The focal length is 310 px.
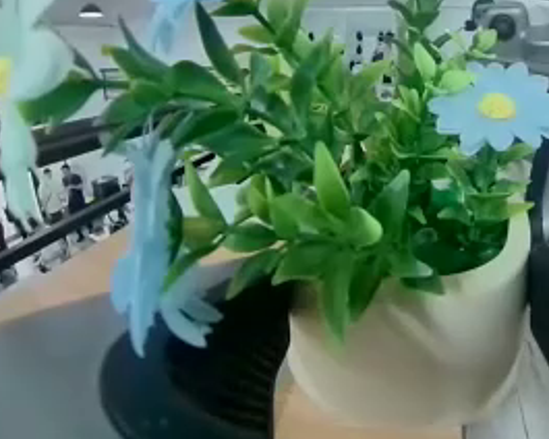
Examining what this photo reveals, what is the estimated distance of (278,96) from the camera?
9.0 centimetres

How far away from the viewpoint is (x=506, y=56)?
0.127 metres

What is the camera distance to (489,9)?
123 mm

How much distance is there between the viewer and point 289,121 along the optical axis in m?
0.092

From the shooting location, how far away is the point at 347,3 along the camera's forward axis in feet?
16.461

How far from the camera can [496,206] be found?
0.259 ft

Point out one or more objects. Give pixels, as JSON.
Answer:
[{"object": "cream pot", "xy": [409, 326]}]

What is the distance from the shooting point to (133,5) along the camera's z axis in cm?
557.9
